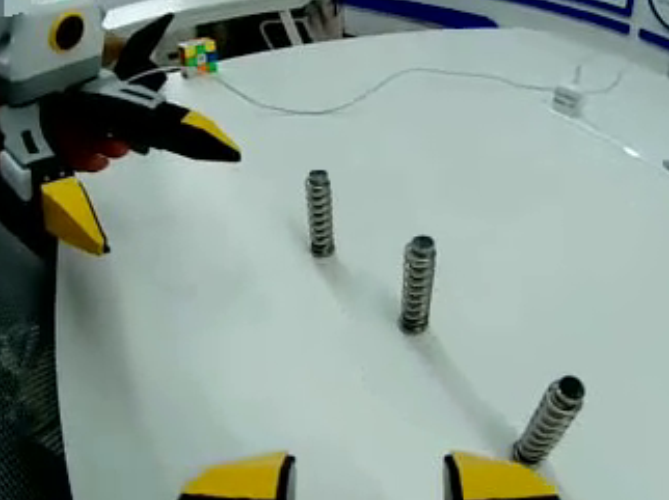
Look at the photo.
(1) Which is farther from the spot the photo was taken from, the spot at 225,198 or the spot at 71,281?
Solution: The spot at 225,198
(2) So how far away from us is the spot at 395,1 in this picture?
Solution: About 331.2 cm
(3) What's the additional depth of the spot at 277,32 compared with the spot at 312,314?
Solution: About 199.6 cm
(4) Tell me the distance from the viewpoint to the spot at 111,202.
Solution: About 36.4 cm
